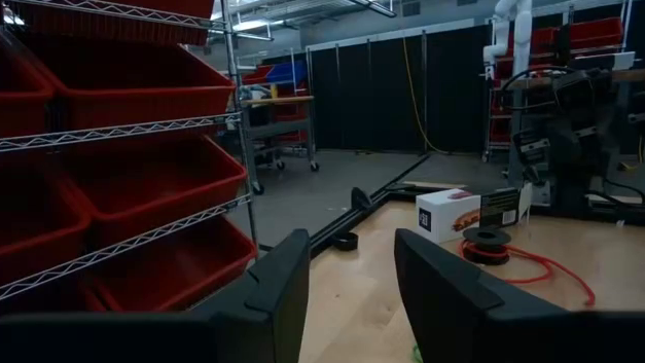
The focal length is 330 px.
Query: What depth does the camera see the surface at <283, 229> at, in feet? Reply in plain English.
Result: 8 ft or so.
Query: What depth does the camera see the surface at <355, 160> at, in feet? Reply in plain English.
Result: 15 ft or so.
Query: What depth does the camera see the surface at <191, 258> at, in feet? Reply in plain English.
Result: 4 ft or so.
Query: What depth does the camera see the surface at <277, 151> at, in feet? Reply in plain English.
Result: 16 ft or so.
